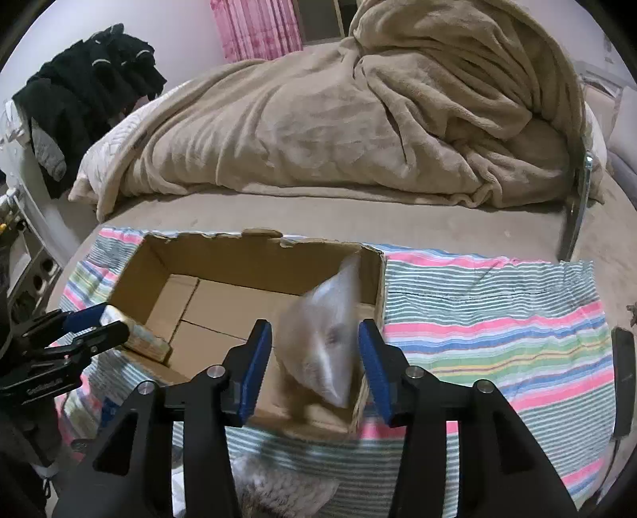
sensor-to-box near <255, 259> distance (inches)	8
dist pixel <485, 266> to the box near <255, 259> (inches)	9
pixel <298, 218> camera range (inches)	14
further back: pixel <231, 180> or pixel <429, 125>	pixel <231, 180>
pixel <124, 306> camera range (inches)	8
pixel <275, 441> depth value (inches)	6
